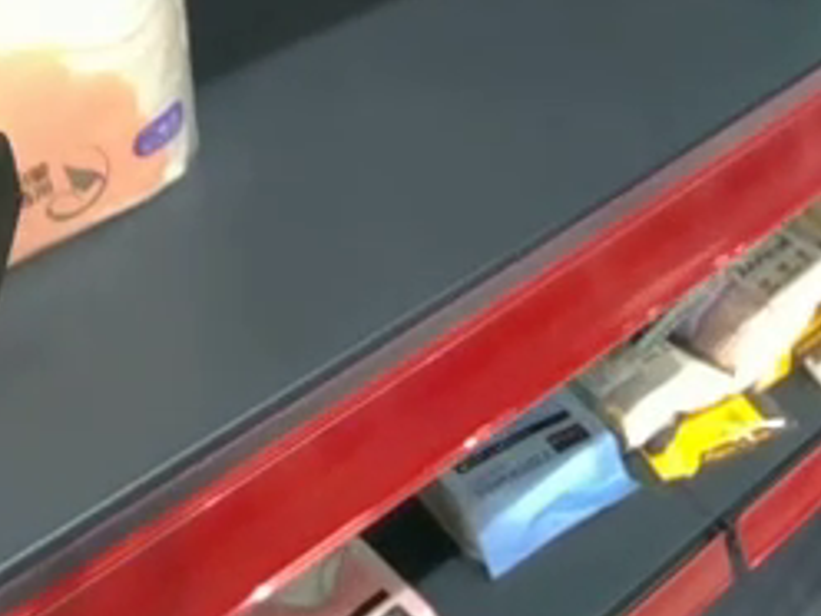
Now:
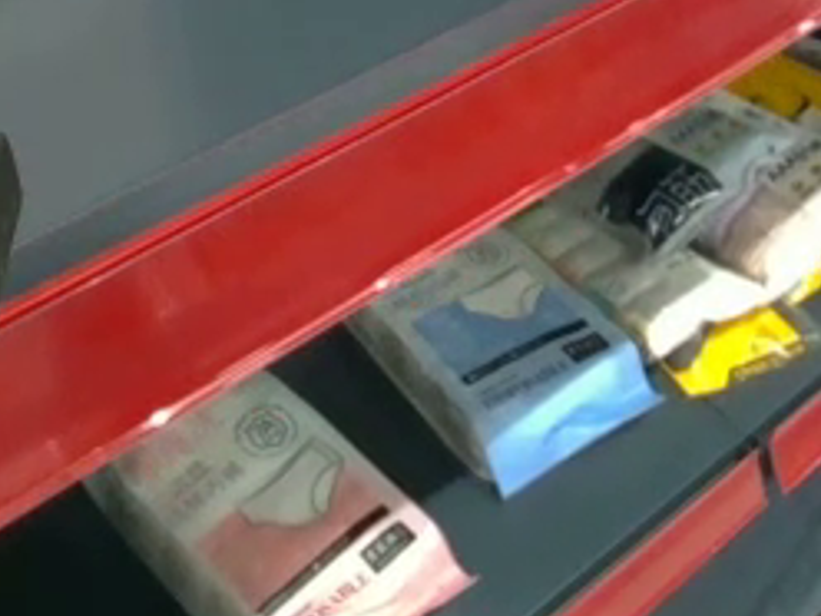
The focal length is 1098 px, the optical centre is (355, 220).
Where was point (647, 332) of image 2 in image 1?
[624, 423]
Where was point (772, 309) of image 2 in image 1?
[742, 396]
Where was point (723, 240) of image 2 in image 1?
[696, 332]
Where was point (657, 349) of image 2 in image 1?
[633, 438]
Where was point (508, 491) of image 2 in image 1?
[496, 573]
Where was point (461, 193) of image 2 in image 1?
[451, 423]
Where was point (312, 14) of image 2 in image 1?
[330, 276]
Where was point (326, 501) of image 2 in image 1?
[332, 585]
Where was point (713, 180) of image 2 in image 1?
hidden
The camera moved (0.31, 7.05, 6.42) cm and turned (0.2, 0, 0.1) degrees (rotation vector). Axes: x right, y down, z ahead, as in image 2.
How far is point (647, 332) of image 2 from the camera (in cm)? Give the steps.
Same point in image 1: (624, 423)
Lens distortion: small
With the camera's turn undone = (624, 423) rotated by (-0.2, 0, -0.1) degrees = (625, 426)
Shift in y = 426 - 332 = 94 px
Pixels from centre = 426 - 220 = 206 px
Depth = (focal length * move down - pixels from centre * move ahead) / shift = (1098 * 7.05 - 206 * 6.42) / 94 = (7740.9 - 1322.52) / 94 = 6418.38 / 94 = 68.3 cm
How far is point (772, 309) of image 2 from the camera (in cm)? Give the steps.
Same point in image 1: (742, 396)
Lens distortion: small
With the camera's turn undone = (742, 396) rotated by (-0.2, 0, -0.1) degrees = (743, 399)
Shift in y = 399 - 309 = 90 px
Pixels from centre = 399 - 220 = 179 px
Depth = (focal length * move down - pixels from centre * move ahead) / shift = (1098 * 7.05 - 179 * 6.42) / 90 = (7740.9 - 1149.18) / 90 = 6591.72 / 90 = 73.2 cm
